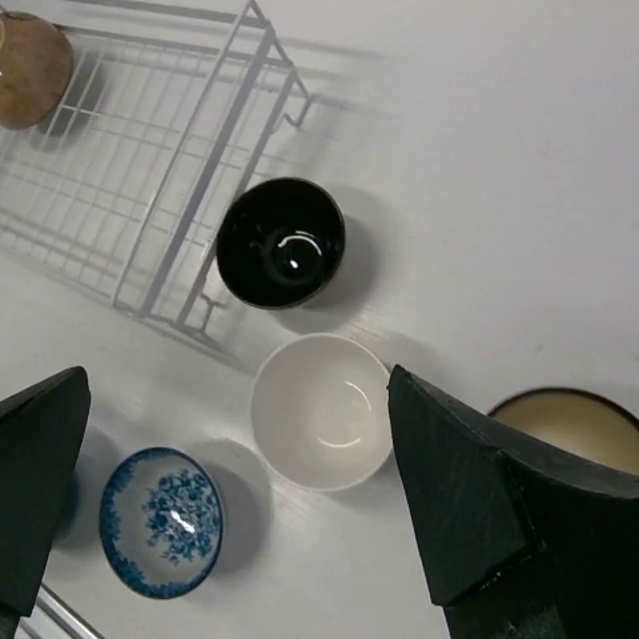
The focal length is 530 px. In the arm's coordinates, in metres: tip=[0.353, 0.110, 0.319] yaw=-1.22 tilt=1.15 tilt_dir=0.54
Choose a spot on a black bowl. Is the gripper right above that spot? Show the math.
Black bowl: pixel (280, 236)
Going straight down, the gripper lands at: (394, 421)
Error right in the picture: about -0.090 m
Error up in the picture: about 0.165 m
Picture right, in the arm's axes = (cos(yaw), sin(yaw)) = (cos(-1.22), sin(-1.22)) = (0.344, -0.939)
Picture up, in the arm's axes = (-sin(yaw), cos(yaw)) = (0.939, 0.344)
Move = error right * picture right + error up * picture up = -0.090 * (0.344, -0.939) + 0.165 * (0.939, 0.344) = (0.124, 0.141) m
New position = tip + move = (0.353, 0.110) + (0.124, 0.141) = (0.477, 0.251) m
Length of the move = sqrt(0.124^2 + 0.141^2) = 0.188 m
Lined up (within 0.02 m)? 0.188 >= 0.02, so no
